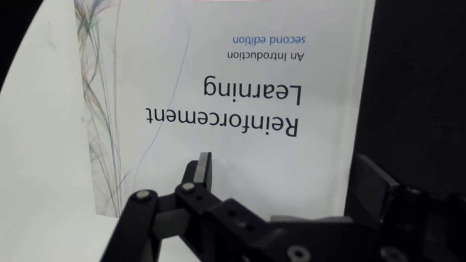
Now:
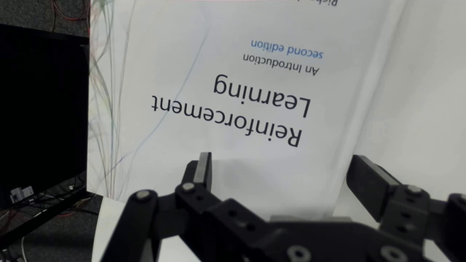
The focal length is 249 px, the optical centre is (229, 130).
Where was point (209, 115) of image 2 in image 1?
moved
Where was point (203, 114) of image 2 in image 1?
moved
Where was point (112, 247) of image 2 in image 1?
on the gripper
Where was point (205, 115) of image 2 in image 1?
moved
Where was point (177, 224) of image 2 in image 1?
on the gripper
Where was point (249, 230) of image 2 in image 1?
on the gripper
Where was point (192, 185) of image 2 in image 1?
on the gripper
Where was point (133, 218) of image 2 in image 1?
on the gripper
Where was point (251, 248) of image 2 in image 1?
on the gripper
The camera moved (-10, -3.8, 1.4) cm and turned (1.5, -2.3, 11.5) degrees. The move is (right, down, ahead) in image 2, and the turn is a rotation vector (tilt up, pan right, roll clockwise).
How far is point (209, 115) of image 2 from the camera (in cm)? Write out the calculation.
In image 1: it moved, so can't triangulate
Depth by eye ≈ 17.3 cm
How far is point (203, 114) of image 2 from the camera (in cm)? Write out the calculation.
In image 1: it moved, so can't triangulate
Depth by eye ≈ 17.4 cm
